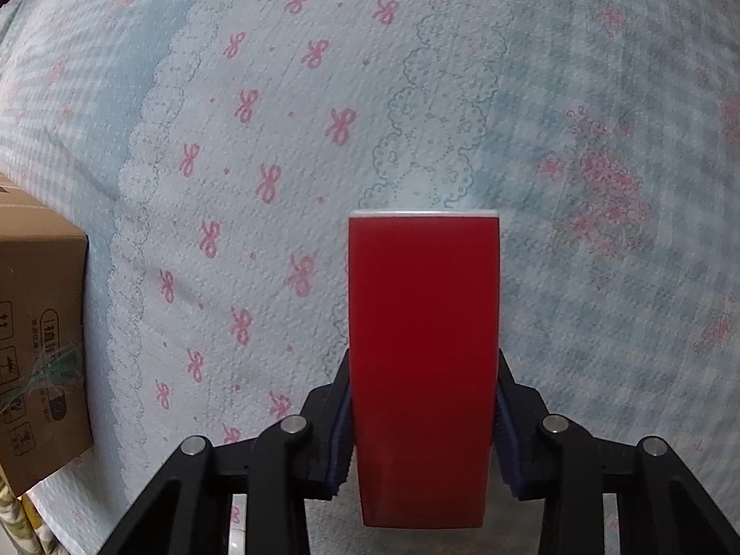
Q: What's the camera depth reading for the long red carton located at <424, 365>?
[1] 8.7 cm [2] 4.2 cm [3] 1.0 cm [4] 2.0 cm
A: 1
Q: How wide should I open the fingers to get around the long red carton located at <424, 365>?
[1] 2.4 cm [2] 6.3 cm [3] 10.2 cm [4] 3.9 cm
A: 4
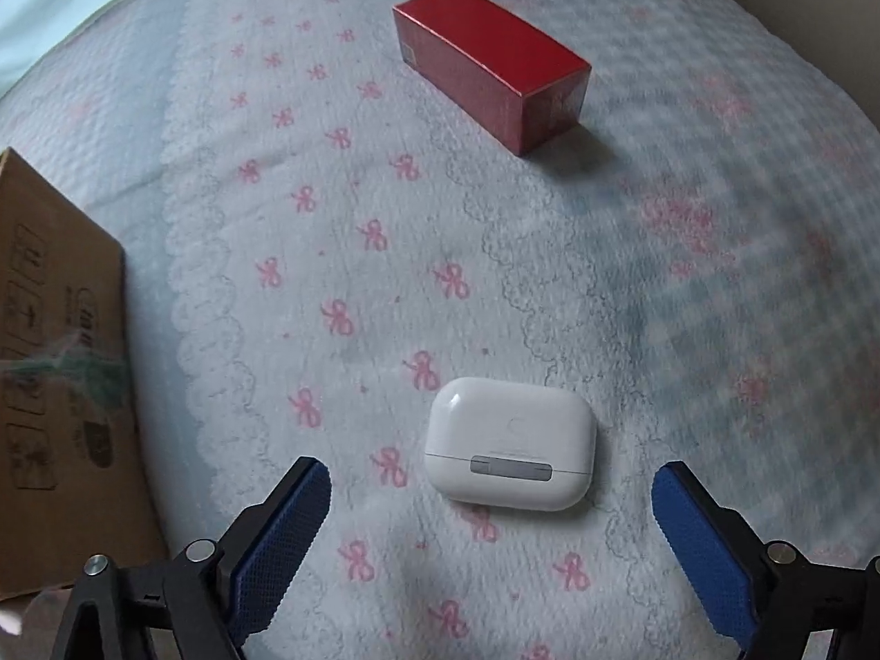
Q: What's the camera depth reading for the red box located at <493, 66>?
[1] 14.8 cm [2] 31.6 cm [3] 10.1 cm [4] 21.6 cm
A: 1
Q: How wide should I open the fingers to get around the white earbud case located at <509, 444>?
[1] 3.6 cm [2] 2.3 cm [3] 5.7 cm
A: 3
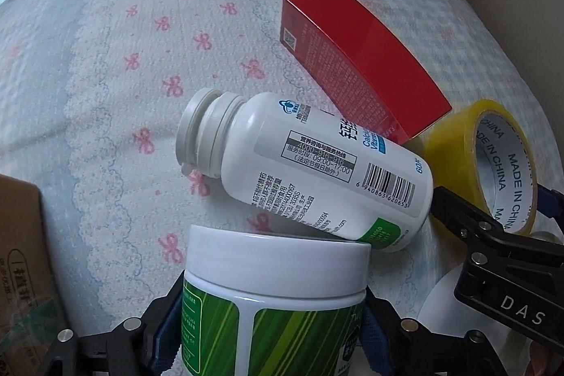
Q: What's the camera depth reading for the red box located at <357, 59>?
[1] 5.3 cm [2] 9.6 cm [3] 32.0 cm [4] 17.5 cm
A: 2
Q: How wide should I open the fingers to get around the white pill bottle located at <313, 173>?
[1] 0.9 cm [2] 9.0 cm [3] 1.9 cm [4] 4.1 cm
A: 4
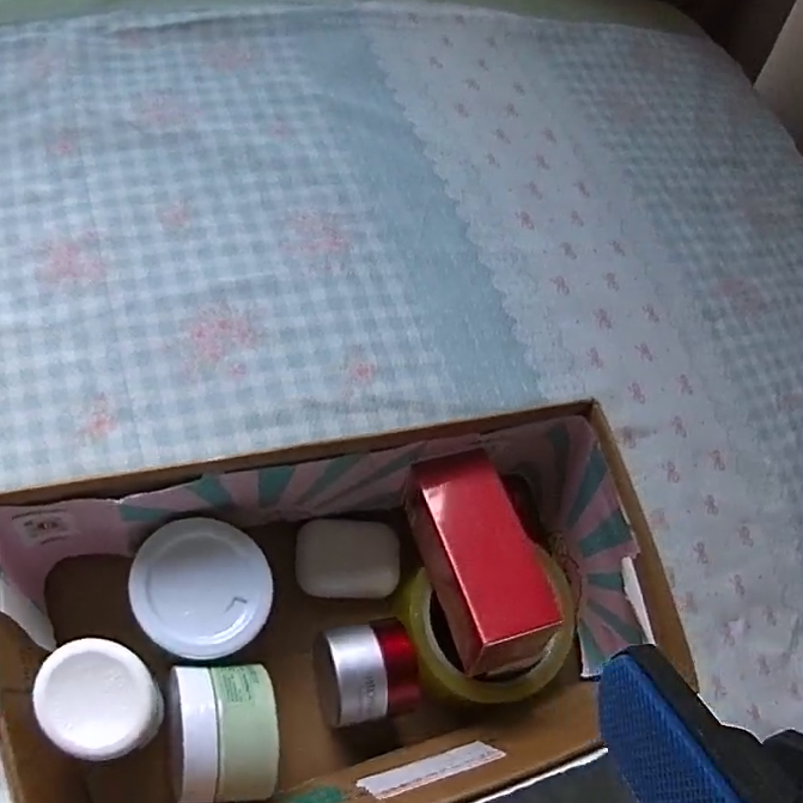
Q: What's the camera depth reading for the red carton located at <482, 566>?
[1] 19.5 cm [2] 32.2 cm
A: 2
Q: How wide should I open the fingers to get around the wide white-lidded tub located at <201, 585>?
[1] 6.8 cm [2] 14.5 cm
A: 1
